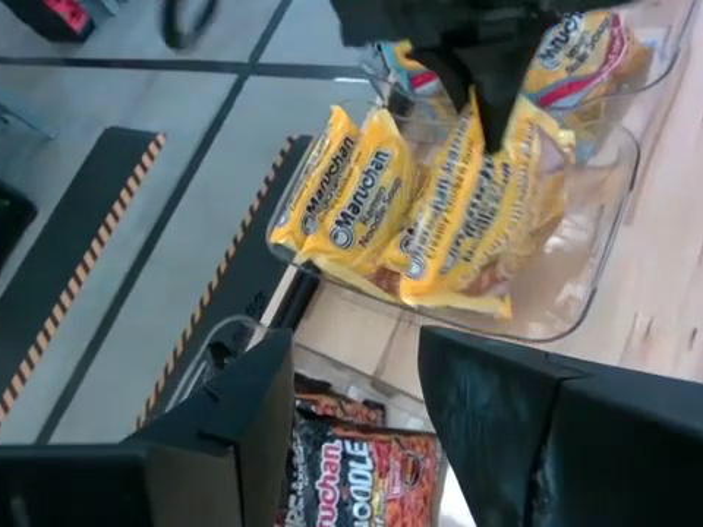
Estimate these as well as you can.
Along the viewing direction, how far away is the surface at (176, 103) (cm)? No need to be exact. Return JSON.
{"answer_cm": 230}

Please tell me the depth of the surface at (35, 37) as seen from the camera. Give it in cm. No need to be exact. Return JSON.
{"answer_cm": 337}

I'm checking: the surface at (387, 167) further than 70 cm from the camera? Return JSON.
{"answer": false}

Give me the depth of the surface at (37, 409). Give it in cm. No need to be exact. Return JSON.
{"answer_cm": 176}

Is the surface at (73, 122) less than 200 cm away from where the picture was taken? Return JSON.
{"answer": false}

